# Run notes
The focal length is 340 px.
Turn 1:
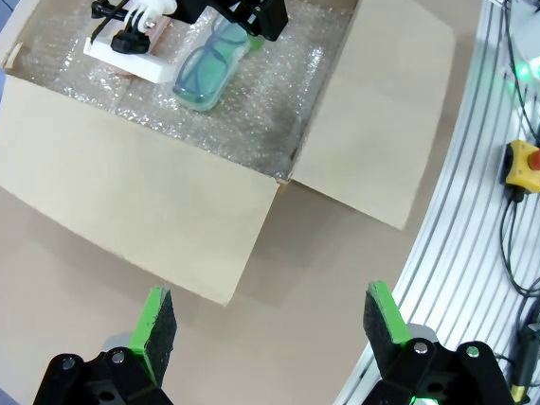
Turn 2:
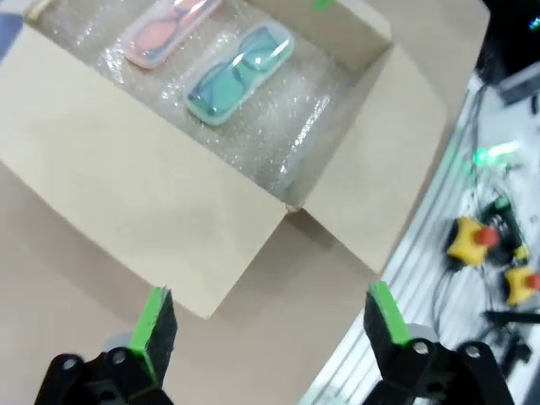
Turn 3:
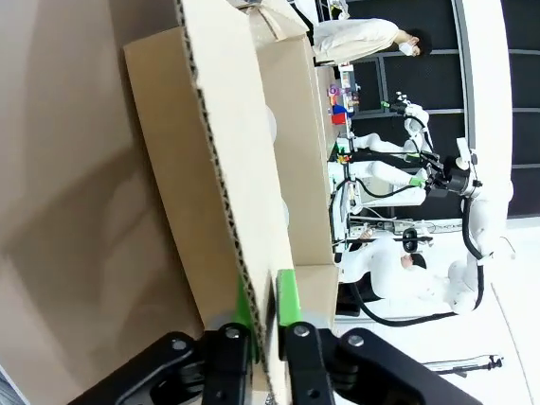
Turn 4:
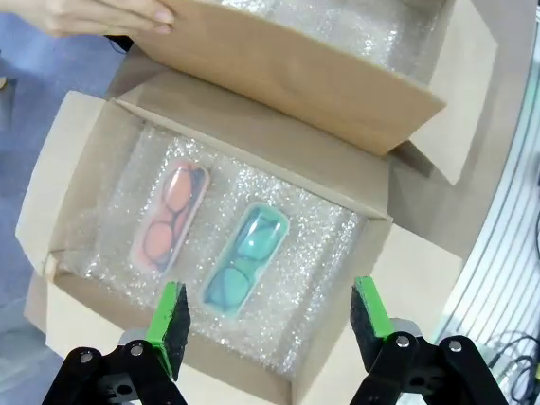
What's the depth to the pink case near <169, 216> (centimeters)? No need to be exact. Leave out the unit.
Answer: 46
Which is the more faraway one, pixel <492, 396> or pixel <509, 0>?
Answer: pixel <509, 0>
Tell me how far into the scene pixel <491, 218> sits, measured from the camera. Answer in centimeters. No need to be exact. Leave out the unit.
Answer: 57
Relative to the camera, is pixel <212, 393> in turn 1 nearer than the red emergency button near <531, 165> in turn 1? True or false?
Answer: True.
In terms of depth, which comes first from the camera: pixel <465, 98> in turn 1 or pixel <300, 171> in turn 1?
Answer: pixel <300, 171> in turn 1
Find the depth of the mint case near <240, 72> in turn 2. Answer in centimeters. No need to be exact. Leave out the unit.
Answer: 39
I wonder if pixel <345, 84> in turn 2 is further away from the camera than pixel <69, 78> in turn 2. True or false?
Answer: True.
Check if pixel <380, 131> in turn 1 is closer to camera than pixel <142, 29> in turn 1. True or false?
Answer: False.
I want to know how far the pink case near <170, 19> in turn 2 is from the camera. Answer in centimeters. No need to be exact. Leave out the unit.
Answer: 37
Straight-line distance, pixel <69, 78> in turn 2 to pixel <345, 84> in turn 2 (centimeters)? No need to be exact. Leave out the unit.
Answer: 35
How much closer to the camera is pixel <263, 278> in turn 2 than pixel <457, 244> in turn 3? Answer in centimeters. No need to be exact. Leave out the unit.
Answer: 451
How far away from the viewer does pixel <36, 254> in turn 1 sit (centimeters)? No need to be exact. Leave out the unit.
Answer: 38
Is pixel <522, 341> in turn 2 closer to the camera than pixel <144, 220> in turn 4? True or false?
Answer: False.
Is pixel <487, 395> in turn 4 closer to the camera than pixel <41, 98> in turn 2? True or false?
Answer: True.
